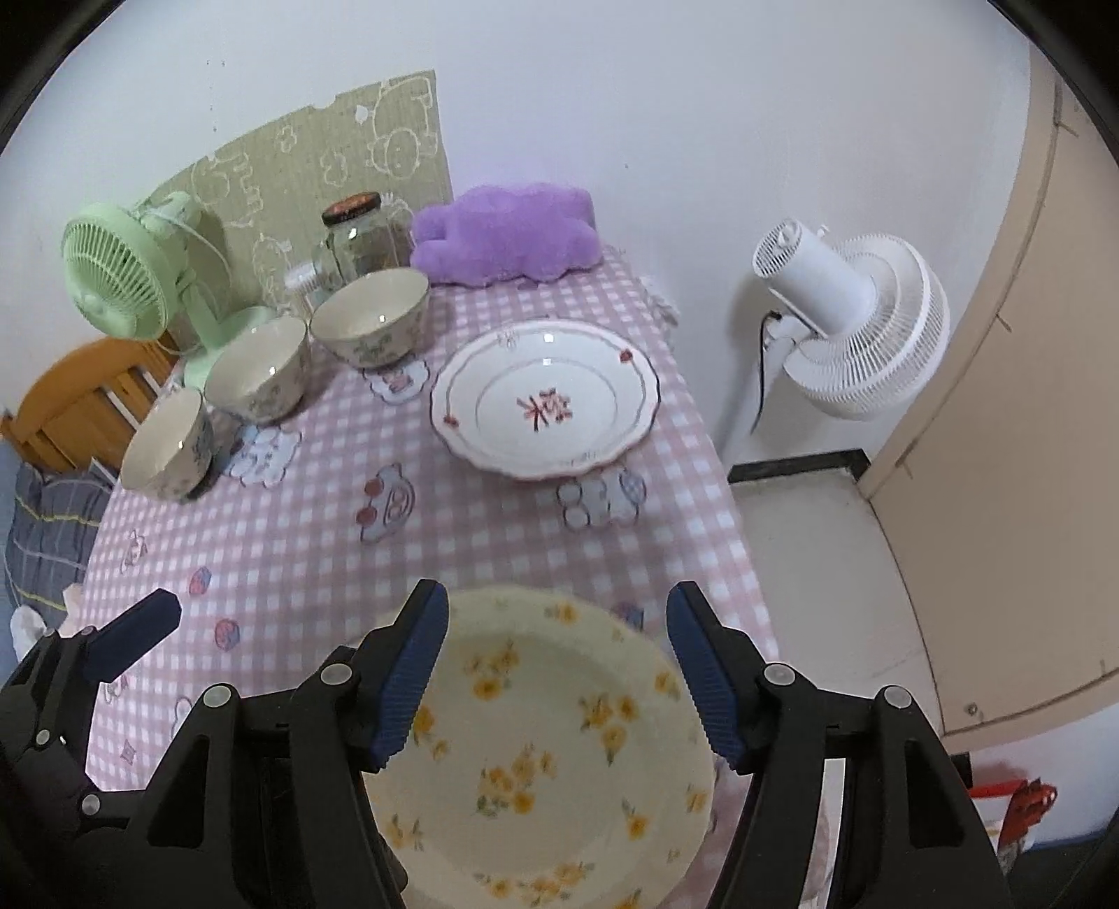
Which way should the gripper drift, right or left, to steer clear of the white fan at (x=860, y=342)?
left
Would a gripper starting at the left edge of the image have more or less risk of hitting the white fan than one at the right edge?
less
